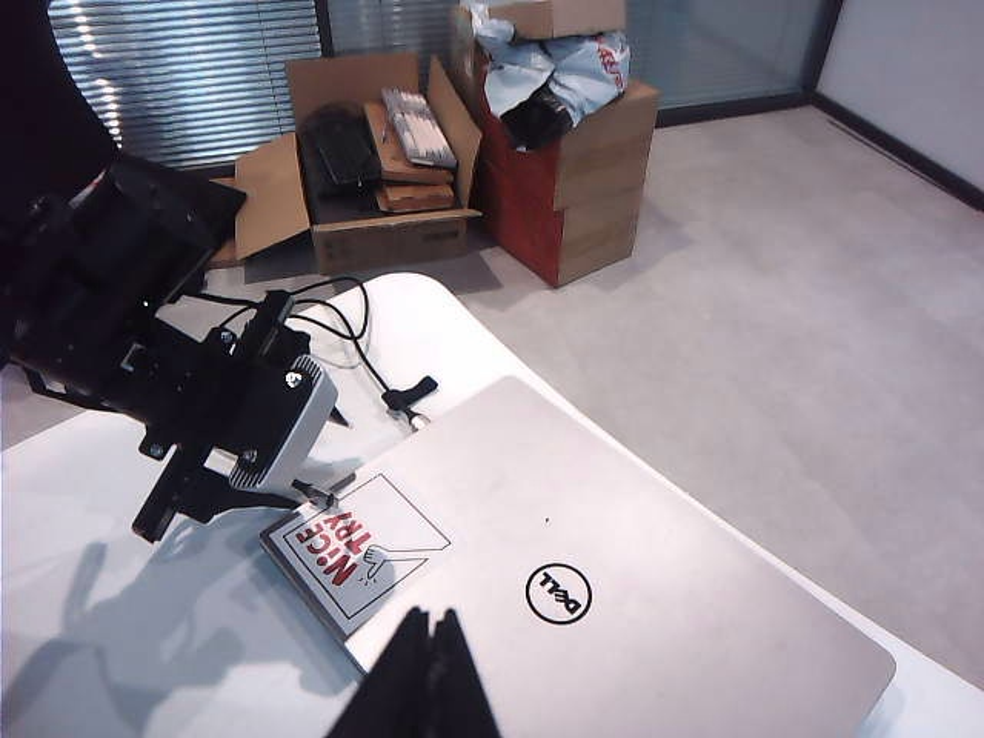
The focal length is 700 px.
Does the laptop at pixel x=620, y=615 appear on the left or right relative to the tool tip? Right
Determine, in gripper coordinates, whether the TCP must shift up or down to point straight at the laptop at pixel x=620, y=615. Down
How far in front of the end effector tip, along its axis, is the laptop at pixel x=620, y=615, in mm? 217 mm
